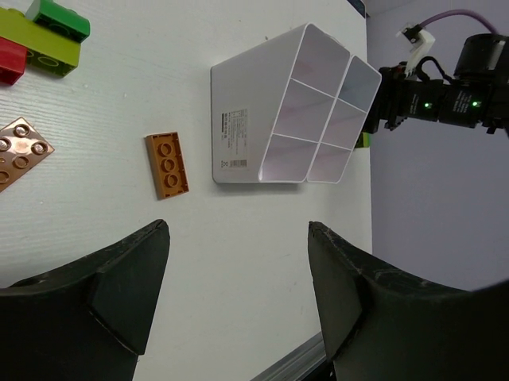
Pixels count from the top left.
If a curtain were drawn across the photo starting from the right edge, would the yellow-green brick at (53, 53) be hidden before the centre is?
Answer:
no
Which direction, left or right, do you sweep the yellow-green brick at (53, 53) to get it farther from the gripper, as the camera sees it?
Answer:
left
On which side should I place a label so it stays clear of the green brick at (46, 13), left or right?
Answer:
right
